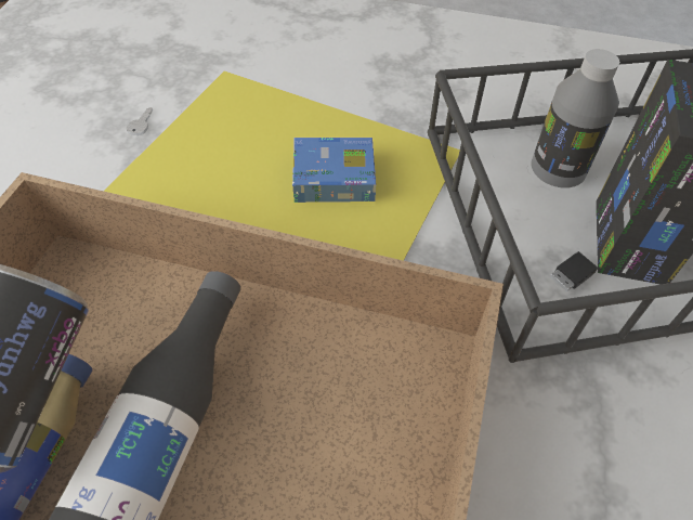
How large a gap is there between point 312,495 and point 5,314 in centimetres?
22.8

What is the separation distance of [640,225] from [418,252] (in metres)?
0.19

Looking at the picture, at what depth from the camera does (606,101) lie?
20.75 inches

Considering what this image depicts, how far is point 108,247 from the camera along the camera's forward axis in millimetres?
554

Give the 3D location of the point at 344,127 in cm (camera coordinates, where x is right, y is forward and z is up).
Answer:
(-0.1, 65.4, 14.5)

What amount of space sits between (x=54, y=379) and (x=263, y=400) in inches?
5.80

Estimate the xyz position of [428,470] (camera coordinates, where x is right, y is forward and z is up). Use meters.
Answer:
(0.060, 0.434, -0.154)

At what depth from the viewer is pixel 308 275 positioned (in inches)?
19.60

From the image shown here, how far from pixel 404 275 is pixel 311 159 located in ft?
0.61

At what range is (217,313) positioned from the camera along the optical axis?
1.527 feet

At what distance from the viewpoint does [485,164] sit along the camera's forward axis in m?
0.62

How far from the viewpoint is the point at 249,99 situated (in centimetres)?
68.0

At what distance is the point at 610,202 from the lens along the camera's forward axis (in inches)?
21.40

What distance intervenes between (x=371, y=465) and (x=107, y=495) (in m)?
0.17

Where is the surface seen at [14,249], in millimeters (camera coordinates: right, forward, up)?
(-273, 512, 8)

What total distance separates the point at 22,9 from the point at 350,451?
70.2 cm

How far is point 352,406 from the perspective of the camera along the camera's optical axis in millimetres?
463

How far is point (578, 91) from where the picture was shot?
0.53 metres
